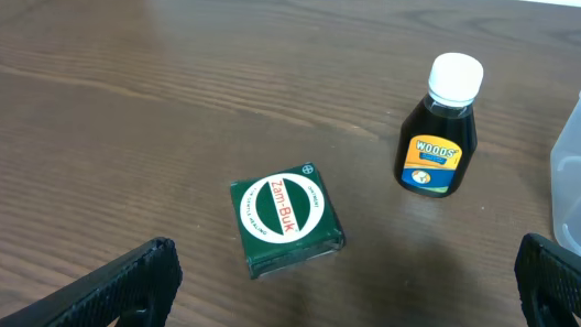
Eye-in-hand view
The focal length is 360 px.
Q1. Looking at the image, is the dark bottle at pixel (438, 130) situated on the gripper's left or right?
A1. Right, as far as I can tell.

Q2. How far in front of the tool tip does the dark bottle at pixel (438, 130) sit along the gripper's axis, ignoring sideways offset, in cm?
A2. 14.1cm forward.

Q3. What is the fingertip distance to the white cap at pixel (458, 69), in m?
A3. The gap is 0.156m.

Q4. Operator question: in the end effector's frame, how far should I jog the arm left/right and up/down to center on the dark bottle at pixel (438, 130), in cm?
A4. It's 6.6cm right and 3.2cm down.

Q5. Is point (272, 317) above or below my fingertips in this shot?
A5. Point (272, 317) appears below the fingertips in the shot.

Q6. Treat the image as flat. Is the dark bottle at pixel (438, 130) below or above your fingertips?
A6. The dark bottle at pixel (438, 130) appears above the fingertips in the image.

